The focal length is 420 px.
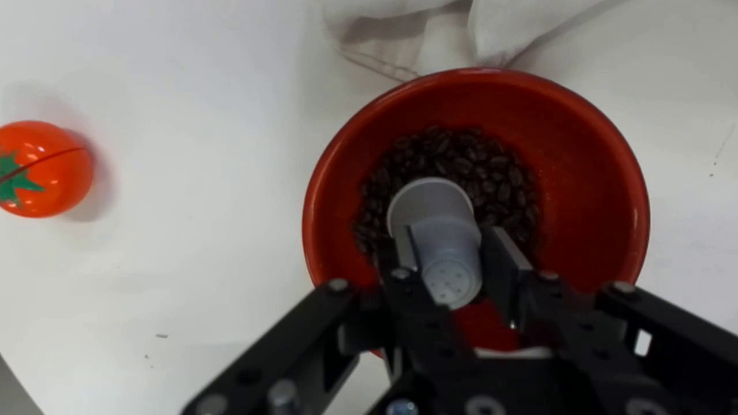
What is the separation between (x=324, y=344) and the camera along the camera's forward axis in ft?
0.33

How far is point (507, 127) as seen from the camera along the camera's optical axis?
0.23 m

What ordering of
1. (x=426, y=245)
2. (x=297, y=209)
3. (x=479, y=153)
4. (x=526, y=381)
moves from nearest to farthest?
(x=526, y=381)
(x=426, y=245)
(x=479, y=153)
(x=297, y=209)

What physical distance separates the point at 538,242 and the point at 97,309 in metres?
0.32

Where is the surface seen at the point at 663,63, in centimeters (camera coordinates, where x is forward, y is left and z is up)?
(22.2, -15.5, 7.7)

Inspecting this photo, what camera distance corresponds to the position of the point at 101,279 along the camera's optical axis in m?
0.31

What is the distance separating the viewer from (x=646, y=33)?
0.718 ft

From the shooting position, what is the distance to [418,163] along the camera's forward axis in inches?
9.24

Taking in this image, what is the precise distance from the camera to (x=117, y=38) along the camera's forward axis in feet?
0.83

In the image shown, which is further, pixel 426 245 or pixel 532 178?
pixel 532 178

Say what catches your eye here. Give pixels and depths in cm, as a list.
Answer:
- tomato (46, 169): 24.2 cm

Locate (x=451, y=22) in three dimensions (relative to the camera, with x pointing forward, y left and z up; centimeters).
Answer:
(20.4, -4.0, 9.0)

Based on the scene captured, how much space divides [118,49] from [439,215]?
0.22 metres

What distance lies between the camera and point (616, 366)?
0.278ft

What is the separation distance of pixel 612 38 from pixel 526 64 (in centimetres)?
4.4

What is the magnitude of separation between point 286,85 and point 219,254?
12.6cm

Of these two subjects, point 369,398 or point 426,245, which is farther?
point 369,398

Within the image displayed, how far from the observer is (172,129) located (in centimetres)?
26.7
